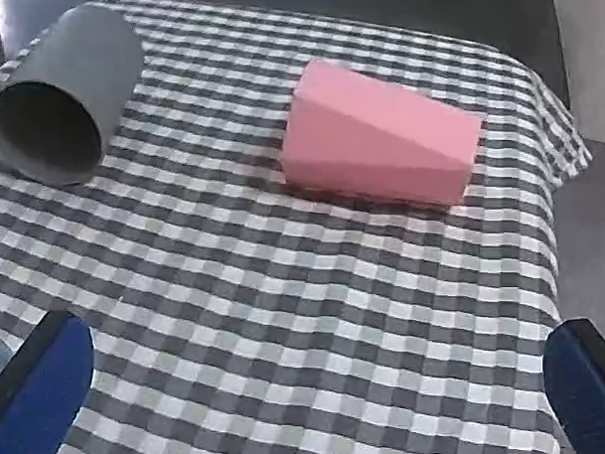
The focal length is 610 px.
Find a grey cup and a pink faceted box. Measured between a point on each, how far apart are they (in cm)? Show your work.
Grey cup: at (31, 131), depth ≈ 34.4 cm
Pink faceted box: at (362, 135), depth ≈ 30.7 cm
Difference in the image plane ≈ 19.7 cm
Depth difference = 34.4 - 30.7 = 3.7 cm
Straight-line distance = √(difference in the image plane² + depth difference²) = √(19.7² + 3.7²) = 20.0 cm
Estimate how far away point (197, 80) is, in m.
0.427
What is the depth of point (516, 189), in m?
0.344
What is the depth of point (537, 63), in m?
1.574
